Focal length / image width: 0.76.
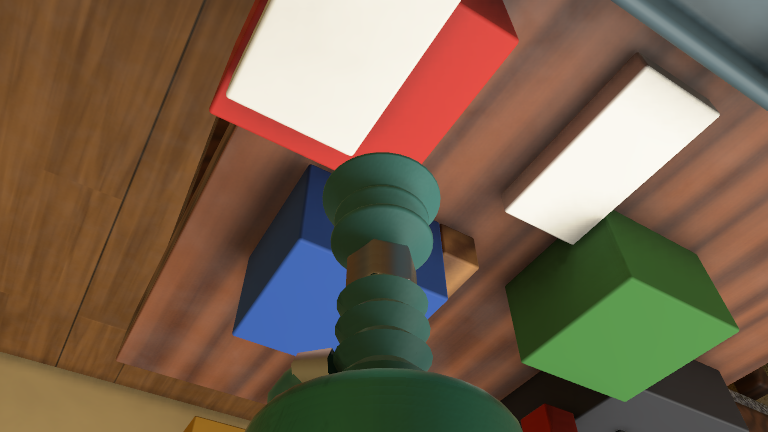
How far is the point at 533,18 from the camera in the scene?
12.22 inches

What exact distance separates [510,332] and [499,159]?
0.181 metres

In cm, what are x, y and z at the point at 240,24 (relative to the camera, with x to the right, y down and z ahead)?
(-27.3, -36.4, 111.9)

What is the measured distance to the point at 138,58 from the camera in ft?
3.815

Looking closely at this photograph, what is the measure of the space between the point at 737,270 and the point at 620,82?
213 millimetres

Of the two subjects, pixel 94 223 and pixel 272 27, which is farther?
pixel 94 223

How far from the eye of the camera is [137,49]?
1150 millimetres

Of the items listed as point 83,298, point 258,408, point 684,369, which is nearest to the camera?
point 684,369

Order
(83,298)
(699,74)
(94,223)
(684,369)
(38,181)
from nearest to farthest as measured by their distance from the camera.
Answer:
(699,74), (684,369), (38,181), (94,223), (83,298)

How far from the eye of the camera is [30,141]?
129.0cm

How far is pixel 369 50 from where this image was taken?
227mm

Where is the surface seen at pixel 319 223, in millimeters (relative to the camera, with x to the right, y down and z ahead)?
(-37, 4, 337)

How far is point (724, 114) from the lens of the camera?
1.152 feet

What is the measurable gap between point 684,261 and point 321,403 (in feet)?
1.310

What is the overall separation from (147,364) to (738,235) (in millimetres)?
483

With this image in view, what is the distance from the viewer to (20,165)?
4.375 ft

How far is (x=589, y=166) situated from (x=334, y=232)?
0.910ft

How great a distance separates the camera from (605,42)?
1.049 ft

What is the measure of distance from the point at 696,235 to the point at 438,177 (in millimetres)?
194

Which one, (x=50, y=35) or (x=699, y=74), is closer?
(x=699, y=74)

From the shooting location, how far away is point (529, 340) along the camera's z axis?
0.400 metres

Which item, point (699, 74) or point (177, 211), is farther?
point (177, 211)

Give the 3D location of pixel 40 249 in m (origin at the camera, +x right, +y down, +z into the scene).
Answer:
(-0.882, 0.086, 1.511)
